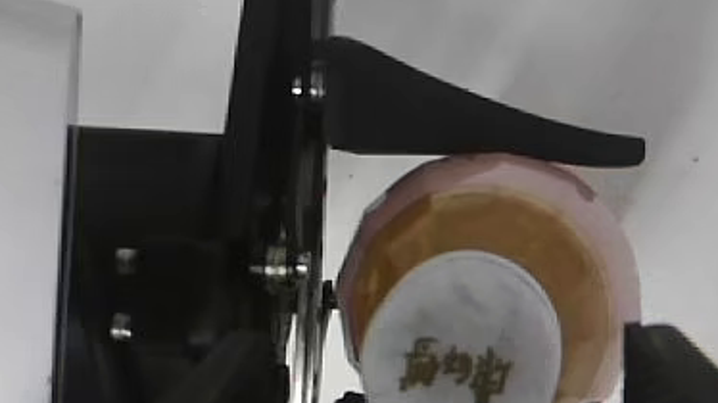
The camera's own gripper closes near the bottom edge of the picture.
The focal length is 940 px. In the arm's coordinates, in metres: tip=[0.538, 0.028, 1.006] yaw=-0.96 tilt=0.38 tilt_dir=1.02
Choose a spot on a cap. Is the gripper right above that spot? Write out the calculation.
Cap: at (463, 367)
Where the gripper would land: (459, 375)
Gap right in the image ≈ 0.001 m
Gap up in the image ≈ 0.001 m
Image right, in the arm's axes = (cos(yaw), sin(yaw)) = (cos(-0.96), sin(-0.96)) = (0.574, -0.819)
Image up, in the arm's axes = (-sin(yaw), cos(yaw)) = (0.819, 0.574)
Move = gap right × image right + gap up × image up = 0.001 × (0.574, -0.819) + 0.001 × (0.819, 0.574) = (0.001, 0.000) m
Target = tip + move = (0.538, 0.028) + (0.001, 0.000) = (0.539, 0.028) m
Distance to move = √(0.001² + 0.000²) = 0.001 m
Lined up (within 0.02 m)? 0.001 < 0.02, so yes
